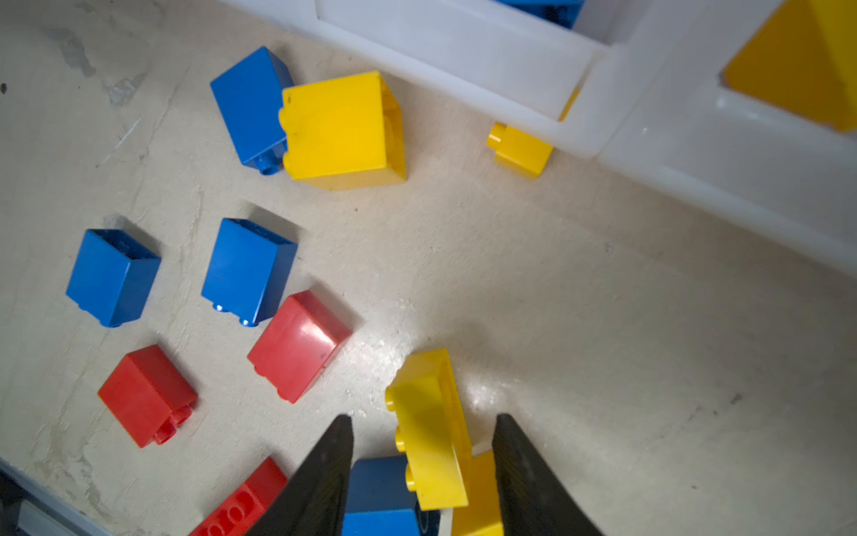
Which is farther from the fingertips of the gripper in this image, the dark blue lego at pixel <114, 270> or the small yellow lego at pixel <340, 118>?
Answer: dark blue lego
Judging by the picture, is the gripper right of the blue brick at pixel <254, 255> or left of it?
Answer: right
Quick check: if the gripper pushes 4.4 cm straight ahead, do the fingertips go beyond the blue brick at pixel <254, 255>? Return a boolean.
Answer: false
